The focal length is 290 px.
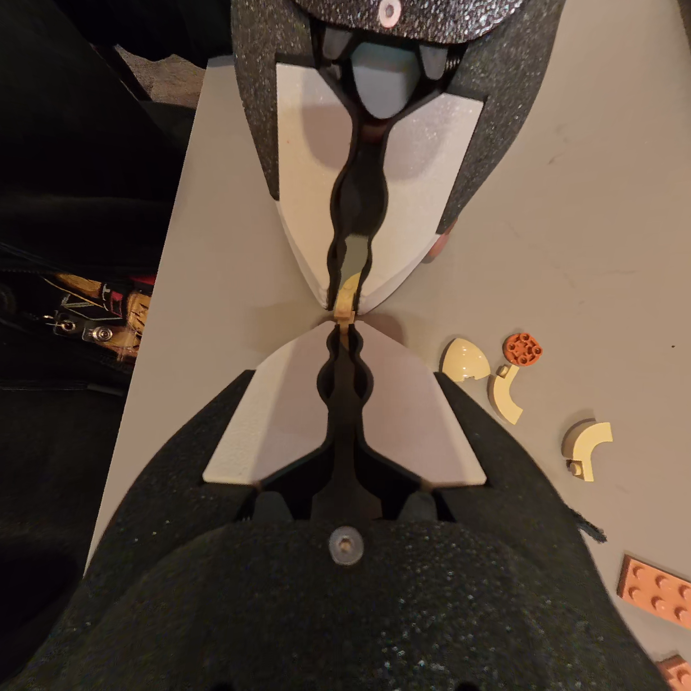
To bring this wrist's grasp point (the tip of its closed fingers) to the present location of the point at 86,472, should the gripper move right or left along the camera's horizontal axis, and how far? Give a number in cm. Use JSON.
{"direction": "left", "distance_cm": 14.6}

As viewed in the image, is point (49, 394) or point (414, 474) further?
point (49, 394)

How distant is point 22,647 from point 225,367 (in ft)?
0.725

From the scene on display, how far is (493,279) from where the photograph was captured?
0.150m

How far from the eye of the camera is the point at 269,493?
6.0 centimetres

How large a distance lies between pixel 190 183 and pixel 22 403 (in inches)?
5.98

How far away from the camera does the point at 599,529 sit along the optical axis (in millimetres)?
123

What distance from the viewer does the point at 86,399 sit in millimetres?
162

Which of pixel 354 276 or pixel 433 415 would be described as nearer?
pixel 433 415

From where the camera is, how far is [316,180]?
0.108 meters

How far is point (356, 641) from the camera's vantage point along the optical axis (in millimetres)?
40

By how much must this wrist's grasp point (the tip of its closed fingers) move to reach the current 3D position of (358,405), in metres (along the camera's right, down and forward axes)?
(0.007, 0.040, 0.003)

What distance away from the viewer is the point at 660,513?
0.122 m

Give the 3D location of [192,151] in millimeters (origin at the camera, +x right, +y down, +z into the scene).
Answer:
(-102, -129, 193)

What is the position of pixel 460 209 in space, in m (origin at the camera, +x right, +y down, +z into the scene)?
(0.042, -0.050, 0.107)

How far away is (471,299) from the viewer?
150 mm

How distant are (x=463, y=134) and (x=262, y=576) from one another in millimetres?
126

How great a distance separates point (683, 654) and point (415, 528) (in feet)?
0.521

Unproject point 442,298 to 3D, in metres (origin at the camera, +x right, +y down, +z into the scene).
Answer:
(0.051, -0.025, 0.152)

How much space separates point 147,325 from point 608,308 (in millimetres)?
247

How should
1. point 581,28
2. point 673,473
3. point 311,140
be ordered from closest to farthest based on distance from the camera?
point 311,140
point 673,473
point 581,28

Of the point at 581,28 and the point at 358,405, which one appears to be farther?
the point at 581,28

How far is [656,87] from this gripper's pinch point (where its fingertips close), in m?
0.214

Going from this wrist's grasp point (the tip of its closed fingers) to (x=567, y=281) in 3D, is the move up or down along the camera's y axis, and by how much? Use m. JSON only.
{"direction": "up", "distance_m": 0.023}

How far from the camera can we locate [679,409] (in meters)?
0.128

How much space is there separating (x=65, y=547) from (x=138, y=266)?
0.171m

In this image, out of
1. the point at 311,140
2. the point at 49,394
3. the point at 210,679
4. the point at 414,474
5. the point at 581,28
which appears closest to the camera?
the point at 210,679
